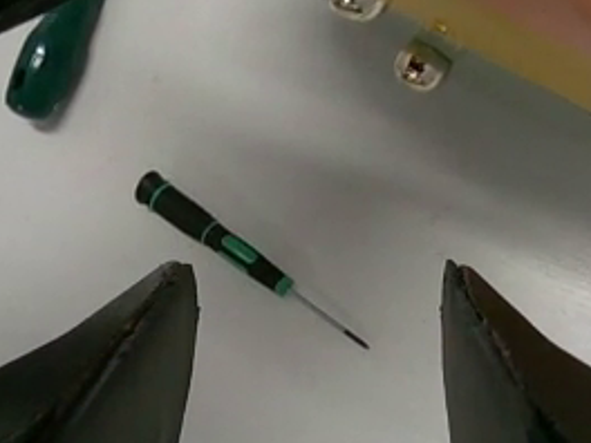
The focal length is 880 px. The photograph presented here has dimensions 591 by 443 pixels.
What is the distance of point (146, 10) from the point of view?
497 mm

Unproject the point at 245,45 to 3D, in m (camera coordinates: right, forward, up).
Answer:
(-0.026, 0.465, 0.093)

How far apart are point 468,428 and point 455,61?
0.31 metres

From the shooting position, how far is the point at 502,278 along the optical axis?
1.257ft

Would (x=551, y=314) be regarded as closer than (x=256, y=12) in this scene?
Yes

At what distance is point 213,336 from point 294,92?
12.9 centimetres

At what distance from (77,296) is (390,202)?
181 mm

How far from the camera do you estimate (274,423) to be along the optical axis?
1.366 feet

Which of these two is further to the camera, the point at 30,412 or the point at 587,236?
the point at 587,236

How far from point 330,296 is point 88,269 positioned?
0.466ft

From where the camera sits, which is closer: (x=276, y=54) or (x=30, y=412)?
(x=30, y=412)

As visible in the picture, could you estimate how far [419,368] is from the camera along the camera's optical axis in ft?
1.28

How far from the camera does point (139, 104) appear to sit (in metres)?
0.49

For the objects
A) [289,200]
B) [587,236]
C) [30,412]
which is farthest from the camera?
[289,200]

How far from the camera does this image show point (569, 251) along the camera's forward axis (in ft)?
1.22

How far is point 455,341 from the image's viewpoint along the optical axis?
0.13 metres

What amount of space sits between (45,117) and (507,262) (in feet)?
0.89

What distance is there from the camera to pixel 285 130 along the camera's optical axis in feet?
1.46

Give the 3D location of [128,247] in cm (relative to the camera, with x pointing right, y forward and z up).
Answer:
(-8.7, 47.2, -1.3)

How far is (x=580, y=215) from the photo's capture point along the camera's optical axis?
37.3cm

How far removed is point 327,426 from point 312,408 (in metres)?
0.01

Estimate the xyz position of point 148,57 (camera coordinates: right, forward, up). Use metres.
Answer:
(-0.081, 0.490, 0.092)

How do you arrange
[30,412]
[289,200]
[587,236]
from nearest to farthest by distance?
[30,412]
[587,236]
[289,200]
